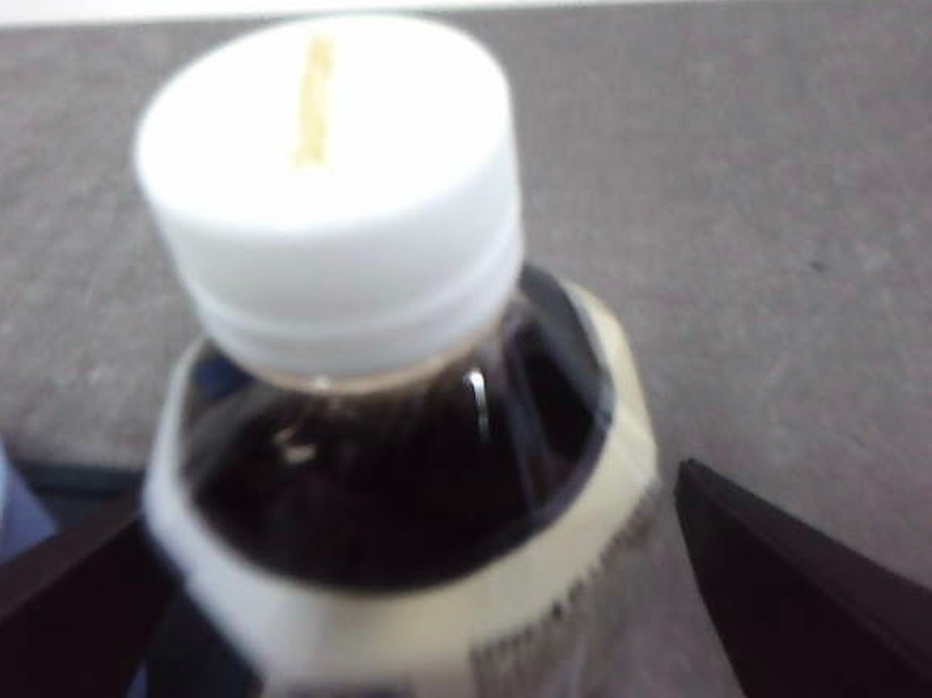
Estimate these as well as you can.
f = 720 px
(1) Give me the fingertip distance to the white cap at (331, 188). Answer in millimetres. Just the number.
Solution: 79
